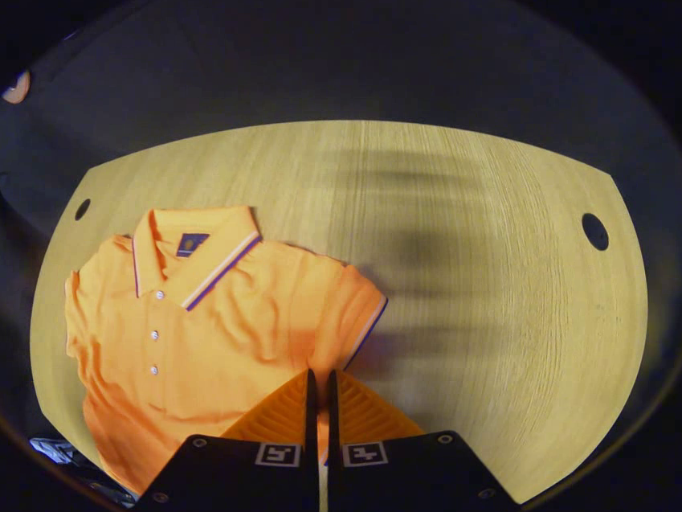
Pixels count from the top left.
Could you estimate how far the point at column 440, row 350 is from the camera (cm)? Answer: Around 17.4 centimetres
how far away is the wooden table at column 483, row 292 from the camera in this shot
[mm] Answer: Around 188 millimetres
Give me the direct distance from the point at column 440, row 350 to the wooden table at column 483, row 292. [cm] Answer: Around 6.5 centimetres
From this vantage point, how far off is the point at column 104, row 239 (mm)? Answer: Around 261 millimetres
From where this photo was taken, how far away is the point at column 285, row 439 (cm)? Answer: Around 6.8 centimetres
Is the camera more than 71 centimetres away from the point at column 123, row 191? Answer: No
